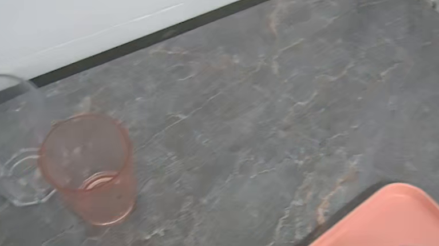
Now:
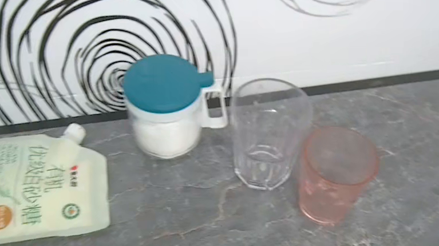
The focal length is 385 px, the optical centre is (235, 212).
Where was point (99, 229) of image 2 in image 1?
out of view
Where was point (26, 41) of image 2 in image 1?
out of view
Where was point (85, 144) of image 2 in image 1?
out of view
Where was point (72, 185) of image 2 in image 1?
out of view
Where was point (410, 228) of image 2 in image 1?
[205, 200]
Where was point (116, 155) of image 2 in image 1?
out of view
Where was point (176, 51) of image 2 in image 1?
out of view
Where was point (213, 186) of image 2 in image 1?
out of view
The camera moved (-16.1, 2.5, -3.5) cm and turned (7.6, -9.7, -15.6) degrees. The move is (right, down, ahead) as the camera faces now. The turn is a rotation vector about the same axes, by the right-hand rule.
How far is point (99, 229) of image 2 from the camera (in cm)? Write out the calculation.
Same point in image 1: out of view, so can't triangulate
Estimated depth ≈ 40.0 cm
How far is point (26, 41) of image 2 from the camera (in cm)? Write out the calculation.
Same point in image 1: out of view, so can't triangulate
Estimated depth ≈ 44.6 cm
